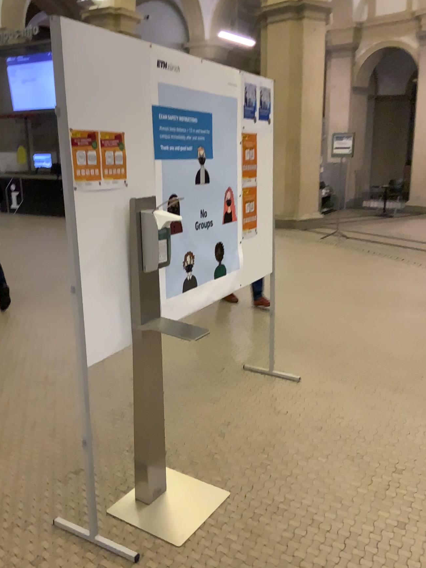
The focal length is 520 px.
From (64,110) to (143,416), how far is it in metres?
1.28

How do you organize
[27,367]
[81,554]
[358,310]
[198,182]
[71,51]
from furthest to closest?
[358,310], [27,367], [198,182], [81,554], [71,51]

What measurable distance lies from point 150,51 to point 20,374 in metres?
2.50

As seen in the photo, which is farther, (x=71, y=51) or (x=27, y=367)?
(x=27, y=367)

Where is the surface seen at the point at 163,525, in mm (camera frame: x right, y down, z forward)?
(-205, 996, 2184)

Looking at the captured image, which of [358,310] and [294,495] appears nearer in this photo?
[294,495]

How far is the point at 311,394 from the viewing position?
11.0 feet

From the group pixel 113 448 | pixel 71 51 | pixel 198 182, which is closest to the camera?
pixel 71 51

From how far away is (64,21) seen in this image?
1.71m

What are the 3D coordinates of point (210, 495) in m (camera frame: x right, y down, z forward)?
(-0.01, 0.95, 2.37)

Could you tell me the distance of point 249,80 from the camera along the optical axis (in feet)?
9.60

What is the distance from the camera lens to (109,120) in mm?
1924

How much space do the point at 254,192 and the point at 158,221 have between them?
122 cm

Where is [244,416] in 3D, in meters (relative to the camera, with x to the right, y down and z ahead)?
(0.19, 0.78, 3.08)

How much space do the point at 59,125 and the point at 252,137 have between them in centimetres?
151

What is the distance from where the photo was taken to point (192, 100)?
2420 mm

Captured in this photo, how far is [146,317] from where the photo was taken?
2.15 meters

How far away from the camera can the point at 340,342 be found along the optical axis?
13.9ft

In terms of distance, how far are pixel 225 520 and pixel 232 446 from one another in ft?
1.90

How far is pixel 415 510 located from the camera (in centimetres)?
226

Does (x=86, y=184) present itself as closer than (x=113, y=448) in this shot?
Yes

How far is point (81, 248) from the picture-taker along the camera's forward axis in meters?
1.84

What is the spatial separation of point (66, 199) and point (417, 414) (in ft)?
7.74
